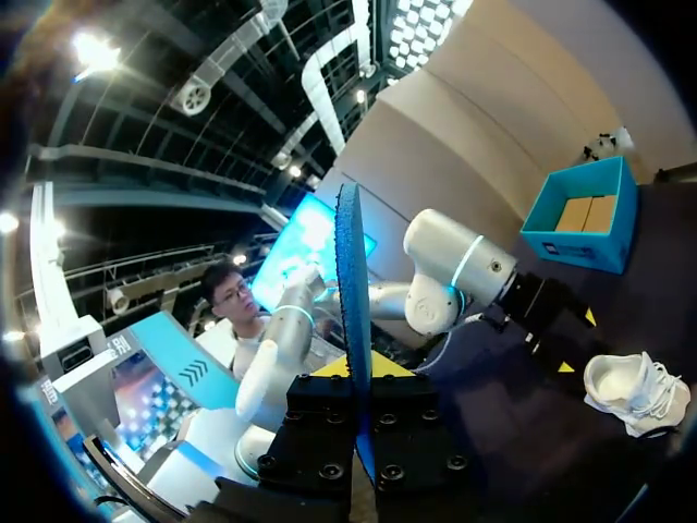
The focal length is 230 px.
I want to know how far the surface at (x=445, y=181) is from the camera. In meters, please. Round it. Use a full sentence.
Along the camera's viewing axis, the surface at (x=445, y=181) is 1.60 m out.
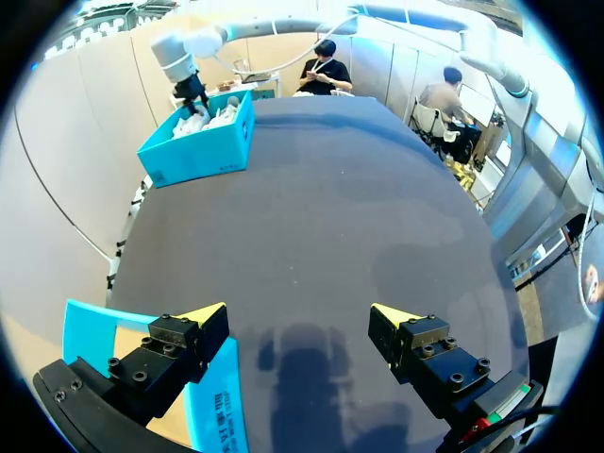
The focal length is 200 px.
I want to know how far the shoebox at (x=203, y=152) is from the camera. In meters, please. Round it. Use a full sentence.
Along the camera's viewing axis, the shoebox at (x=203, y=152) is 0.43 m out.
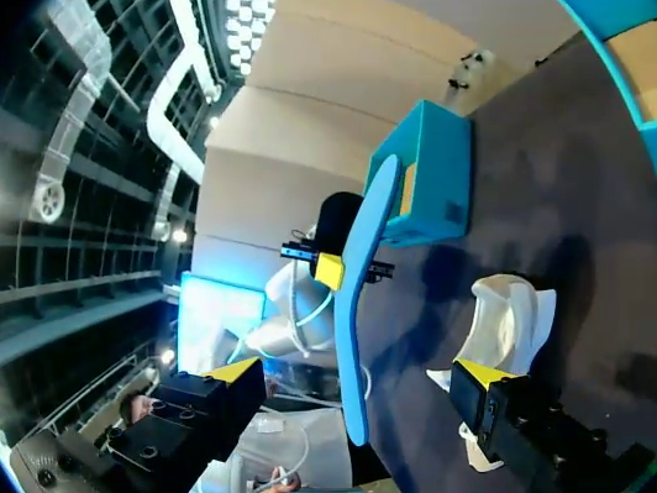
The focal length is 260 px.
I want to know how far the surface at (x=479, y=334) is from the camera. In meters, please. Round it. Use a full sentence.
Along the camera's viewing axis, the surface at (x=479, y=334) is 0.30 m out.
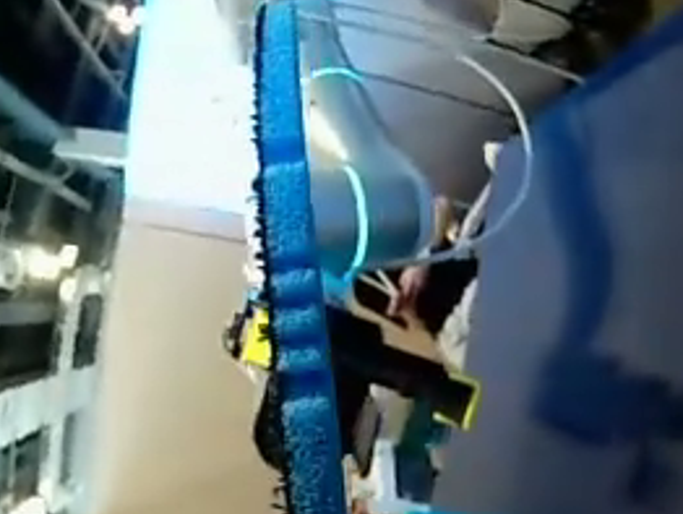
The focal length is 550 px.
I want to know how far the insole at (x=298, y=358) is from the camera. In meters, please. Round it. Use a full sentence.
Along the camera's viewing axis, the insole at (x=298, y=358) is 0.07 m out.
